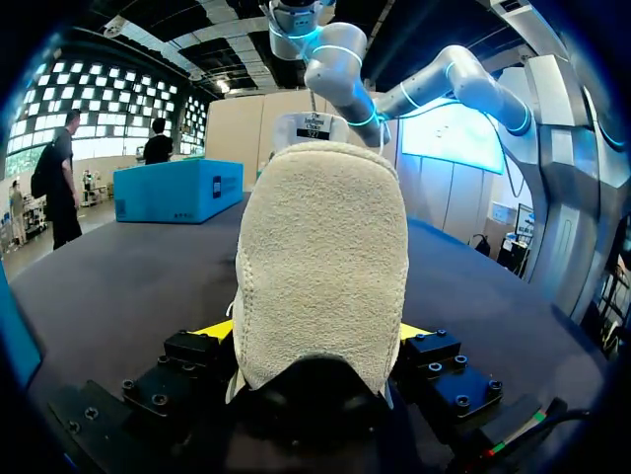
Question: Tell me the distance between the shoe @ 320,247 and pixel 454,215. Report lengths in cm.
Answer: About 277.1cm, straight-line.

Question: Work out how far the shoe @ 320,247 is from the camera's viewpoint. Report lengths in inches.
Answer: Roughly 2.8in.

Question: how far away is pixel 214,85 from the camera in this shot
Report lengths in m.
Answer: I'd say 4.411m.

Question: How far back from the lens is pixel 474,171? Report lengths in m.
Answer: That's 1.929m.

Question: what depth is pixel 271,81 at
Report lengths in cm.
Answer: I'd estimate 440.1cm.

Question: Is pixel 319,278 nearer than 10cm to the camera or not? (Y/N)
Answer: Y.

